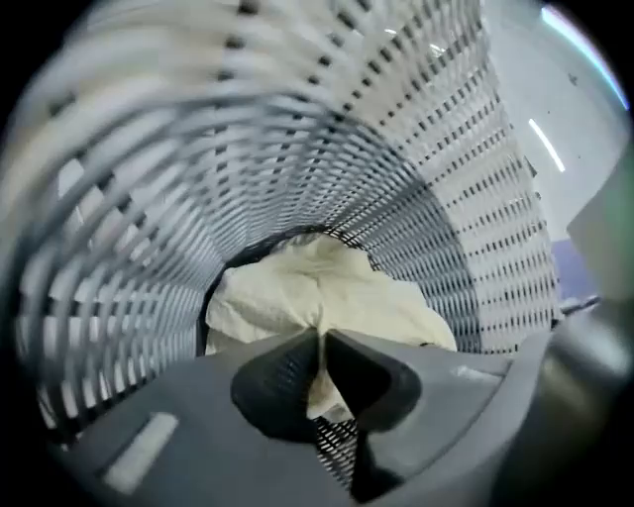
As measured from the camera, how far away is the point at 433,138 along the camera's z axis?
5.72 inches

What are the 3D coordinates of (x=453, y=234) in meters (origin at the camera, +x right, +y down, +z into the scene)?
(0.268, -0.042, 0.235)

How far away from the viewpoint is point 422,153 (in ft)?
0.57

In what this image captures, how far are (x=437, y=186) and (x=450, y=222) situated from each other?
7.4cm

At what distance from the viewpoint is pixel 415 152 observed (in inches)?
6.71

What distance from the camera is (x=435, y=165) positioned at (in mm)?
193

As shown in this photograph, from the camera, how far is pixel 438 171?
0.20 m

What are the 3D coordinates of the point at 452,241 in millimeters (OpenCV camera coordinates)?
(269, -29, 239)

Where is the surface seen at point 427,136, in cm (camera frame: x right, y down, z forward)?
(14.8, -16.2, 14.1)

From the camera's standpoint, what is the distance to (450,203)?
219 mm

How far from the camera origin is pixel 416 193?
24.6 cm

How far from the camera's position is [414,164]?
0.642ft

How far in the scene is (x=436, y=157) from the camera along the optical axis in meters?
0.18
